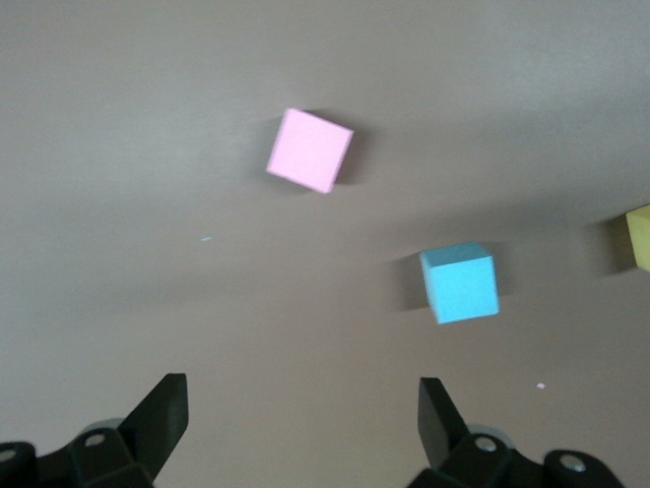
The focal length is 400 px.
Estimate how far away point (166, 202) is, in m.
0.444
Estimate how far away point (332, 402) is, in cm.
50.3
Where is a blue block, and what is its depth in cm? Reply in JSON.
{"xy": [459, 271], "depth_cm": 37.9}
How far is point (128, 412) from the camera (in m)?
0.530
